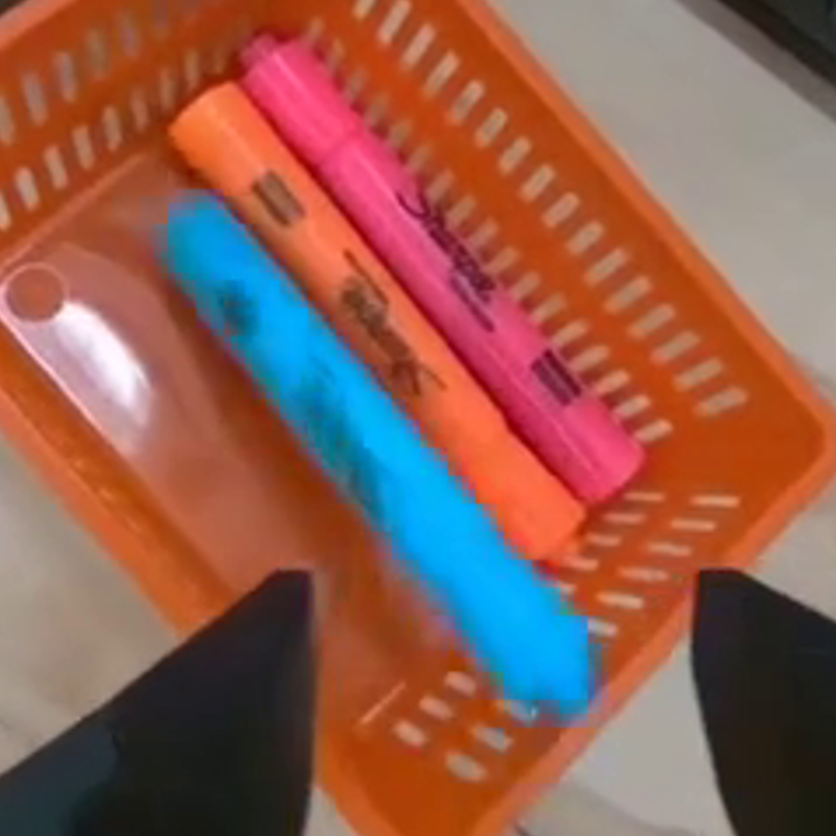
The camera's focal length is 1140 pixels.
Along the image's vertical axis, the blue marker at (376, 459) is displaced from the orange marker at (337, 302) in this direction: down.
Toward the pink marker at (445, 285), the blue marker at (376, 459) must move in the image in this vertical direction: up.
